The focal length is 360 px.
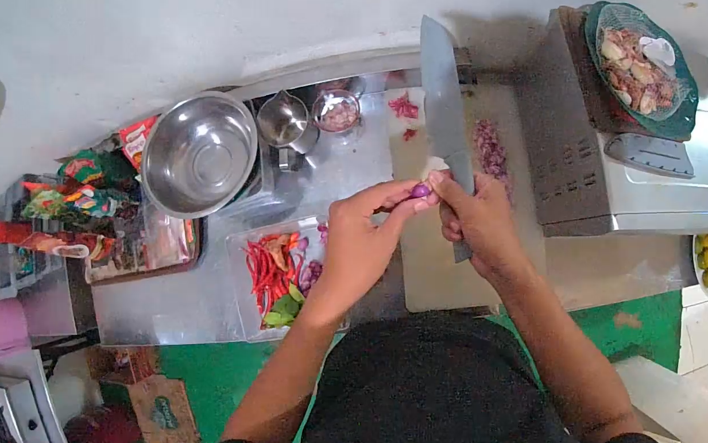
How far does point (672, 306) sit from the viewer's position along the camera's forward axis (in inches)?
48.08

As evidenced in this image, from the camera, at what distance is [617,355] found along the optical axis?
1252 millimetres

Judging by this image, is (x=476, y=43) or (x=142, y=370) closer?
(x=476, y=43)

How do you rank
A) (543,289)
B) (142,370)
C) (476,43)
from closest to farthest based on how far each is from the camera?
(543,289) → (476,43) → (142,370)

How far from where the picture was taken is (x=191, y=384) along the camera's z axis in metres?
1.45

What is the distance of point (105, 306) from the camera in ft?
2.40

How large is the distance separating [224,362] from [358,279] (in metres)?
1.35

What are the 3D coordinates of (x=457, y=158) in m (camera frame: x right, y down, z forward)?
(0.110, -0.070, 0.368)

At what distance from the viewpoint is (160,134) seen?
0.58 meters

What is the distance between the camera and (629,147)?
362 millimetres

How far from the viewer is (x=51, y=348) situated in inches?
31.89

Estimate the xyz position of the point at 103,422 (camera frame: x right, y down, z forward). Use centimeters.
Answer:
(-143.9, 105.6, 137.8)

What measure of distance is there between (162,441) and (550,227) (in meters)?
2.04

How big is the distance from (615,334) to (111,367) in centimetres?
247.8

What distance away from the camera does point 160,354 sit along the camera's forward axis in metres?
1.44

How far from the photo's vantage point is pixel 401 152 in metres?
0.67

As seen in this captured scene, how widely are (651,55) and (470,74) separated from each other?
352 millimetres

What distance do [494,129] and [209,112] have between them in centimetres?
52.8

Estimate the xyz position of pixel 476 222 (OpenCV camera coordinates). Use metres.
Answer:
(0.122, -0.002, 0.341)

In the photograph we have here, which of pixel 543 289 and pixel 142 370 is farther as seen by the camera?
pixel 142 370

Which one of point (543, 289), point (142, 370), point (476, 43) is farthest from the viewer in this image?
point (142, 370)

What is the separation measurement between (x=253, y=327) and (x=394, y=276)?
302mm
